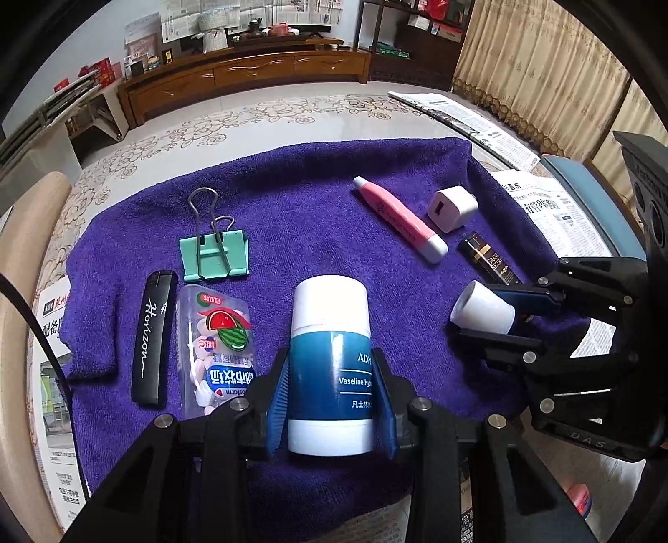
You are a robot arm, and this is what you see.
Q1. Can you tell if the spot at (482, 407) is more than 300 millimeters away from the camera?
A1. No

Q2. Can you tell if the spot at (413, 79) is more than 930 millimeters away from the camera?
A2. Yes

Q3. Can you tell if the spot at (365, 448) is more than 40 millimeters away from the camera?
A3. Yes

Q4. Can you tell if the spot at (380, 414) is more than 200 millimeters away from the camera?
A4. No

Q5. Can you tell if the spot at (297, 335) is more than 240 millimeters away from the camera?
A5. No

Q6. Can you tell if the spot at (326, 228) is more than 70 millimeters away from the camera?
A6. Yes

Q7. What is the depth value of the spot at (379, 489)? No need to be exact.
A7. 93 millimeters

